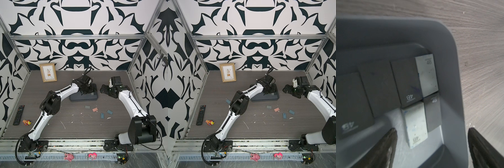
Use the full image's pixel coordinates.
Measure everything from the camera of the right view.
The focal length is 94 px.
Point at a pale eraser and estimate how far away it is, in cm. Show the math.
Pixel: (416, 127)
Edges: (412, 105), (420, 143)
Apparent size = sqrt((420 - 412)^2 + (143 - 105)^2) = 39 px
True size ≈ 4.4 cm
Depth = focal length * true size / apparent size = 94 * 4.4 / 39 = 10.6 cm
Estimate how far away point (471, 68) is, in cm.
18.0
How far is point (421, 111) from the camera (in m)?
0.105
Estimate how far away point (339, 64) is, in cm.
7.0
